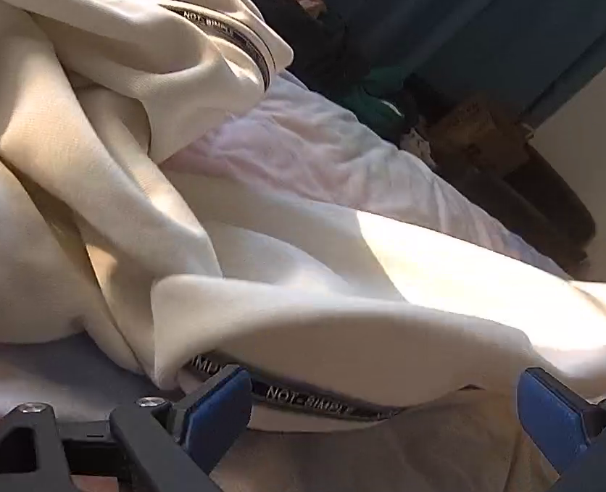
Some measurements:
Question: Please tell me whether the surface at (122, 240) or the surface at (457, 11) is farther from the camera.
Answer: Of the surface at (122, 240) and the surface at (457, 11), the more remote from the camera is the surface at (457, 11).

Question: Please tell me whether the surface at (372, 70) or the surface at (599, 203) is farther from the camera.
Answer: Of the surface at (372, 70) and the surface at (599, 203), the more remote from the camera is the surface at (599, 203).

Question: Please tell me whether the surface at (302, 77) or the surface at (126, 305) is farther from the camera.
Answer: Of the surface at (302, 77) and the surface at (126, 305), the more remote from the camera is the surface at (302, 77).

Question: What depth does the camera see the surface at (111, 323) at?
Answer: The picture puts the surface at (111, 323) at a depth of 22.8cm.

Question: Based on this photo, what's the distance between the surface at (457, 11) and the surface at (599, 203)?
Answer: The surface at (599, 203) lies at a distance from the surface at (457, 11) of about 87.7cm.

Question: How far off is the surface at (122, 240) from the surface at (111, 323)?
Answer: Measured point to point, the surface at (111, 323) and the surface at (122, 240) are 3.7cm apart.

